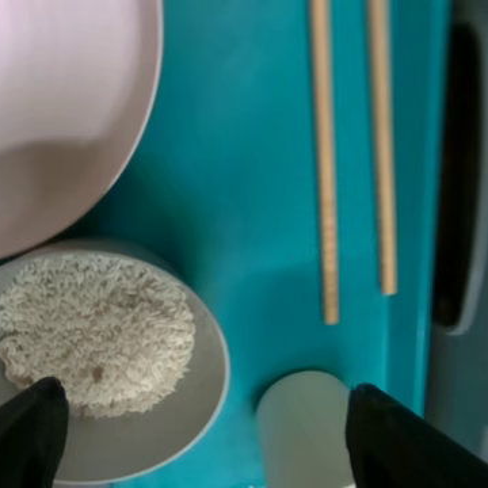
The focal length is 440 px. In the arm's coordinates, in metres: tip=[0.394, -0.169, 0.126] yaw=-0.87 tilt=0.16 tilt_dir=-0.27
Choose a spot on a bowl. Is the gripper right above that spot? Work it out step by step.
Bowl: at (121, 446)
Spot straight below the gripper: (172, 221)
Gap right in the picture ≈ -0.029 m
Gap up in the picture ≈ -0.104 m
Picture right, in the arm's axes = (cos(yaw), sin(yaw)) = (cos(-0.87), sin(-0.87)) = (0.645, -0.764)
Picture up, in the arm's axes = (-sin(yaw), cos(yaw)) = (0.764, 0.645)
Move = gap right × picture right + gap up × picture up = -0.029 × (0.645, -0.764) + (-0.104) × (0.764, 0.645) = (-0.098, -0.045) m
New position = tip + move = (0.394, -0.169) + (-0.098, -0.045) = (0.296, -0.214) m
Distance to move = √((-0.098)² + (-0.045)²) = 0.108 m
Lined up (within 0.02 m)? 0.108 ≥ 0.02, so no
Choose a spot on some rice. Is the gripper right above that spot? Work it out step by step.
Rice: at (94, 316)
Spot straight below the gripper: (172, 221)
Gap right in the picture ≈ -0.039 m
Gap up in the picture ≈ -0.045 m
Picture right, in the arm's axes = (cos(yaw), sin(yaw)) = (cos(-0.87), sin(-0.87)) = (0.645, -0.764)
Picture up, in the arm's axes = (-sin(yaw), cos(yaw)) = (0.764, 0.645)
Move = gap right × picture right + gap up × picture up = -0.039 × (0.645, -0.764) + (-0.045) × (0.764, 0.645) = (-0.060, 0.001) m
New position = tip + move = (0.394, -0.169) + (-0.060, 0.001) = (0.334, -0.168) m
Distance to move = √((-0.060)² + 0.001²) = 0.060 m
Lined up (within 0.02 m)? 0.060 ≥ 0.02, so no
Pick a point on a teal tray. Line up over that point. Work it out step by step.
Teal tray: at (209, 201)
Spot straight below the gripper: (172, 221)
Gap right in the picture ≈ 0.018 m
Gap up in the picture ≈ 0.010 m
Picture right, in the arm's axes = (cos(yaw), sin(yaw)) = (cos(-0.87), sin(-0.87)) = (0.645, -0.764)
Picture up, in the arm's axes = (-sin(yaw), cos(yaw)) = (0.764, 0.645)
Move = gap right × picture right + gap up × picture up = 0.018 × (0.645, -0.764) + 0.010 × (0.764, 0.645) = (0.019, -0.007) m
New position = tip + move = (0.394, -0.169) + (0.019, -0.007) = (0.413, -0.176) m
Distance to move = √(0.019² + (-0.007)²) = 0.02025 m
Lined up to begin with (within 0.02 m)? 0.02025 ≥ 0.02, so no
